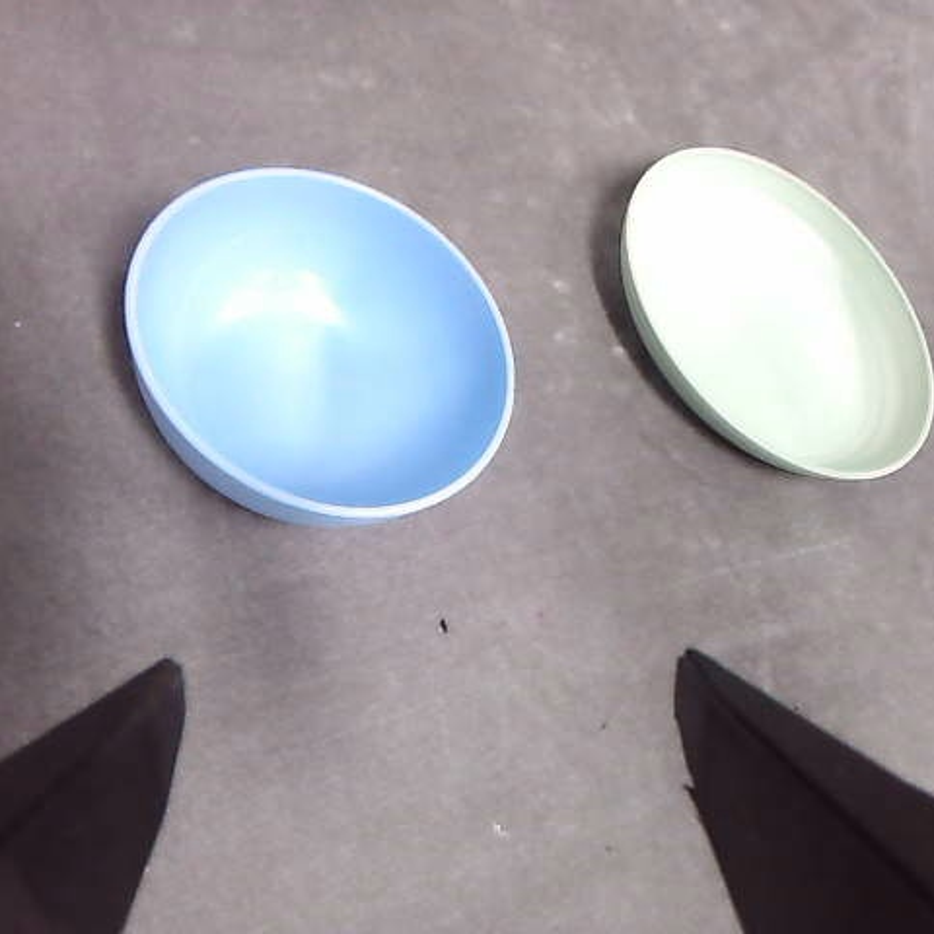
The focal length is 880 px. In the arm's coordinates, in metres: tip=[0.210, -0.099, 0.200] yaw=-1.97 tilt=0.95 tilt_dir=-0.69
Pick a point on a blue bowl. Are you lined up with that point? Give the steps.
Blue bowl: at (322, 341)
Spot straight below the gripper: (212, 850)
Error right in the image ≈ 0.016 m
Error up in the image ≈ 0.190 m
Image right, in the arm's axes = (cos(yaw), sin(yaw)) = (cos(-1.97), sin(-1.97)) = (-0.389, -0.921)
Image up, in the arm's axes = (-sin(yaw), cos(yaw)) = (0.921, -0.389)
Move = error right × image right + error up × image up = 0.016 × (-0.389, -0.921) + 0.190 × (0.921, -0.389) = (0.169, -0.089) m
Goal = tip + move = (0.210, -0.099) + (0.169, -0.089) = (0.379, -0.188) m
Length of the move = √(0.169² + (-0.089)²) = 0.191 m
Lined up (within 0.02 m)? 0.191 ≥ 0.02, so no
